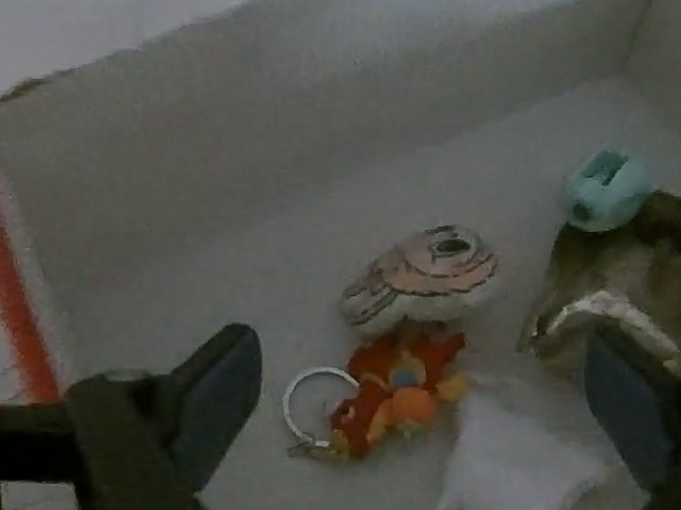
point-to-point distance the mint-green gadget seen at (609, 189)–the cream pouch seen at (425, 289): 8 centimeters
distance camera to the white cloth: 22 centimeters
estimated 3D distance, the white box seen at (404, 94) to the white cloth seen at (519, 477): 14 centimeters
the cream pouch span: 5 centimeters
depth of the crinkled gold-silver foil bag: 24 centimeters
